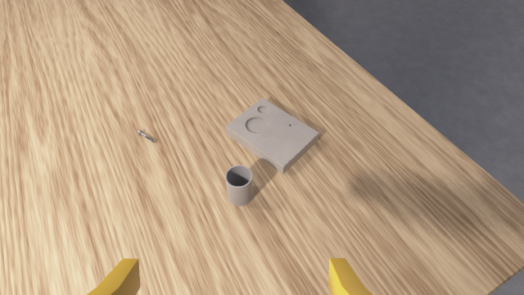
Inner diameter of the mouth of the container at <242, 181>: 0.03 m
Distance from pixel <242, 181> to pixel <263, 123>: 0.10 m
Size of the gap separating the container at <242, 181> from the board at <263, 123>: 0.04 m
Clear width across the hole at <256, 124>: 0.03 m
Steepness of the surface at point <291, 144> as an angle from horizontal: 0 degrees
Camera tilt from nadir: 39 degrees
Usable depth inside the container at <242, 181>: 0.04 m
